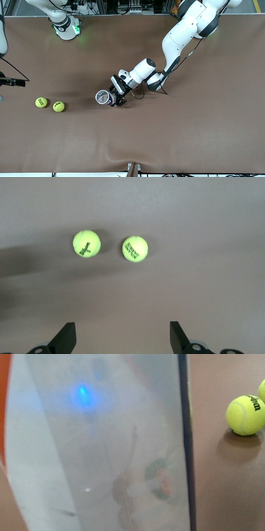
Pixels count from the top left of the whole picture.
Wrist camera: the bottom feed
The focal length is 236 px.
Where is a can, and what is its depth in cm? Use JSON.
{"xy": [96, 469], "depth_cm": 6.5}
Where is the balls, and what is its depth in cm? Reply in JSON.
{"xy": [247, 415], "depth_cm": 37.4}
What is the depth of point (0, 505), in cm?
34.2
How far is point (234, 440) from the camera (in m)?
0.404
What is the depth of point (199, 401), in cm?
53.2
